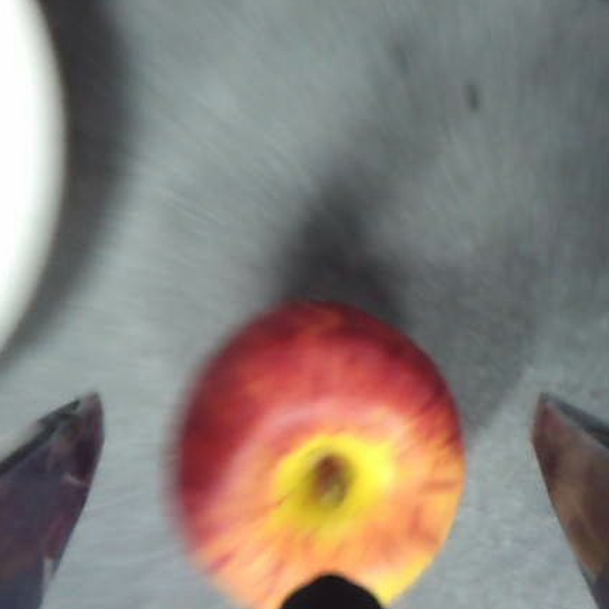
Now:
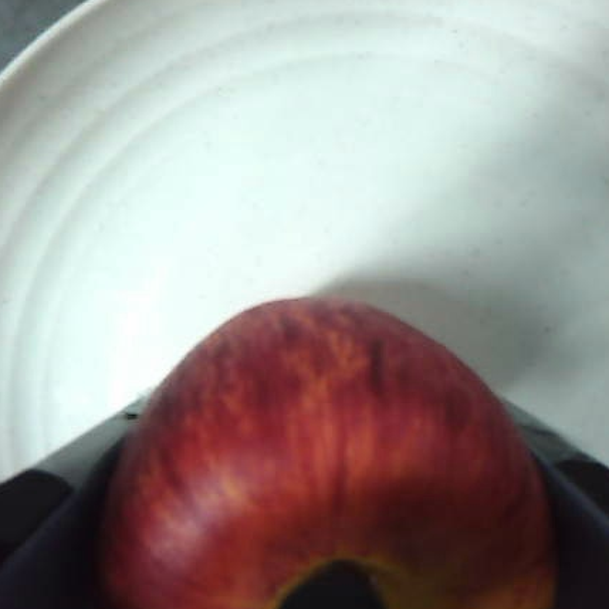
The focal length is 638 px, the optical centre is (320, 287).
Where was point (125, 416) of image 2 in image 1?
on the gripper
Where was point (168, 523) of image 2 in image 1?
moved
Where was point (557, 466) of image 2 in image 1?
on the gripper
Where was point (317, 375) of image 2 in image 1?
moved
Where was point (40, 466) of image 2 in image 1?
on the gripper
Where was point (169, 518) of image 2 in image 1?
moved
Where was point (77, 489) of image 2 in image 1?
on the gripper
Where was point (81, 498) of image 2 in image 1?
on the gripper
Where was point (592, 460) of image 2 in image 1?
on the gripper
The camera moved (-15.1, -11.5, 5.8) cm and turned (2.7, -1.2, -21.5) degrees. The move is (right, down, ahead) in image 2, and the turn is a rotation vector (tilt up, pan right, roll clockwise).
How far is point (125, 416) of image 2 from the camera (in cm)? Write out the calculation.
Same point in image 1: it moves with the camera, so can't triangulate
Estimated depth: about 11.7 cm
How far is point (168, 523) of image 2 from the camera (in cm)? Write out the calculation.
Same point in image 1: it moved, so can't triangulate
Estimated depth: about 7.8 cm
